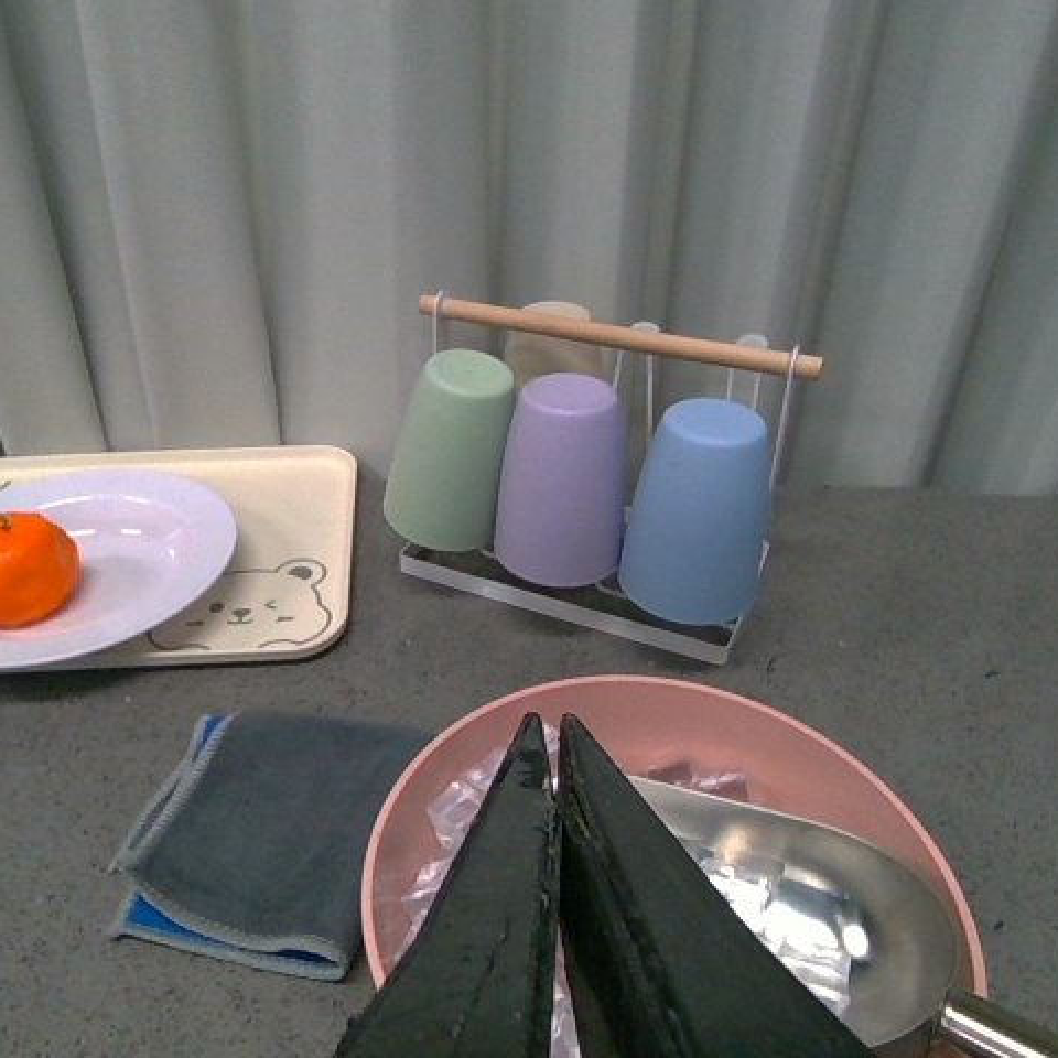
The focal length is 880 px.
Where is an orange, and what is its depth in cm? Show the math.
Position in the image: (16, 567)
Edges: (14, 512), (14, 627)
Size in pixels = 627 - 512 = 115 px
Actual size ≈ 7.3 cm
Depth = focal length * actual size / size in pixels = 880 * 7.3 / 115 = 55.9 cm
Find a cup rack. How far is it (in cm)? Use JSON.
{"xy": [598, 607], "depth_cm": 56.3}
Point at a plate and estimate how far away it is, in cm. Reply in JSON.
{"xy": [153, 530], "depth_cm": 64.9}
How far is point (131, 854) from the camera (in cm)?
39.8
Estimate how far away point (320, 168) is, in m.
0.614
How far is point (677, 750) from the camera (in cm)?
37.8
